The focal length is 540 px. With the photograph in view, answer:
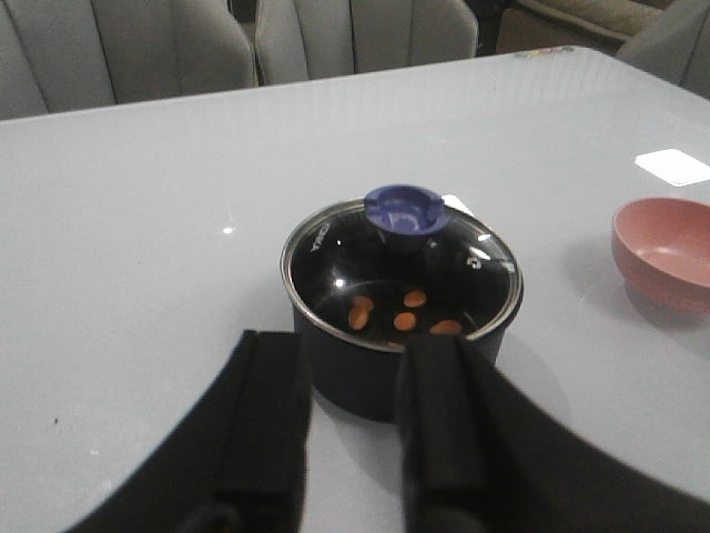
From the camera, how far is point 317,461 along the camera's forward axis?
0.363 m

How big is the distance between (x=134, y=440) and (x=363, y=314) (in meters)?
0.193

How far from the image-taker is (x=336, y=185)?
2.104 ft

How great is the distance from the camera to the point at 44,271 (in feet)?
1.672

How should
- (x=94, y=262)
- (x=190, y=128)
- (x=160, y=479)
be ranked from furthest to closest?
(x=190, y=128) > (x=94, y=262) > (x=160, y=479)

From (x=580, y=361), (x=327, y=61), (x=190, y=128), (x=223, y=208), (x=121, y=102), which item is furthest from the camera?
(x=327, y=61)

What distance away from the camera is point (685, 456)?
37.7cm

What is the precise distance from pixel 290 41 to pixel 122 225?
654 mm

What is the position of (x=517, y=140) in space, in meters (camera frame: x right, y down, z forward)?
(0.221, -0.138, 0.746)

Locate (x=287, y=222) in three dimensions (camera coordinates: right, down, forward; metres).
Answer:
(-0.073, -0.020, 0.580)

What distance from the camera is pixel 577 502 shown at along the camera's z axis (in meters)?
0.065

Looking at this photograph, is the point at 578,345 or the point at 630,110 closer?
the point at 578,345

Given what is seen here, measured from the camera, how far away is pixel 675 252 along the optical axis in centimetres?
52.4

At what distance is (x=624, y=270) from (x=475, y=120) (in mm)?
373

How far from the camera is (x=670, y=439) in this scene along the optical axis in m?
0.388

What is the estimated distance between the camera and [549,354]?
445 mm

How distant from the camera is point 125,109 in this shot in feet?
2.595

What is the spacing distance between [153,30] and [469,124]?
62.9 cm

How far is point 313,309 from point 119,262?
20.5cm

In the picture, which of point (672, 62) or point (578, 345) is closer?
point (578, 345)

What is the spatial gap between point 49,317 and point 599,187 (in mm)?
597

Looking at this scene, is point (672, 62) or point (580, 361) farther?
point (672, 62)

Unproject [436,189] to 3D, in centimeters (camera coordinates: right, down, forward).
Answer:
(9.5, -6.2, 64.1)
